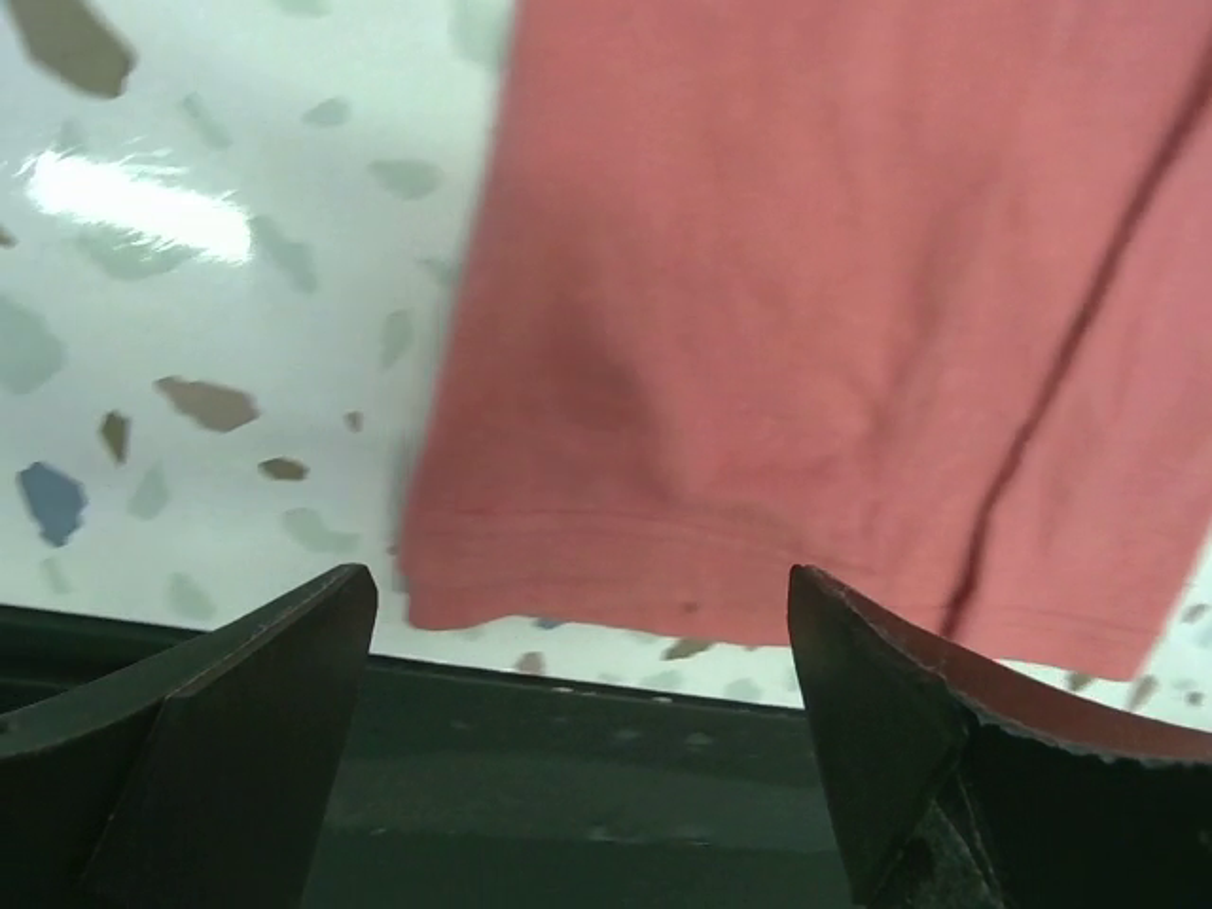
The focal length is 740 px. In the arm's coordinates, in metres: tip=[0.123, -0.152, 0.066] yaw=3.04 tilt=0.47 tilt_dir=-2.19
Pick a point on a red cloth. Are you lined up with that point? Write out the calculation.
Red cloth: pixel (839, 283)
Spot straight below the gripper: (534, 469)
Offset right in the picture ≈ 0.083 m
Offset up in the picture ≈ 0.047 m
Picture right, in the arm's axes = (cos(yaw), sin(yaw)) = (cos(3.04), sin(3.04)) = (-0.995, 0.101)
Picture up, in the arm's axes = (-sin(yaw), cos(yaw)) = (-0.101, -0.995)
Move = offset right × picture right + offset up × picture up = 0.083 × (-0.995, 0.101) + 0.047 × (-0.101, -0.995) = (-0.087, -0.038) m
New position = tip + move = (0.123, -0.152) + (-0.087, -0.038) = (0.036, -0.190) m
Distance to move = √((-0.087)² + (-0.038)²) = 0.095 m
Lined up (within 0.02 m)? 0.095 ≥ 0.02, so no
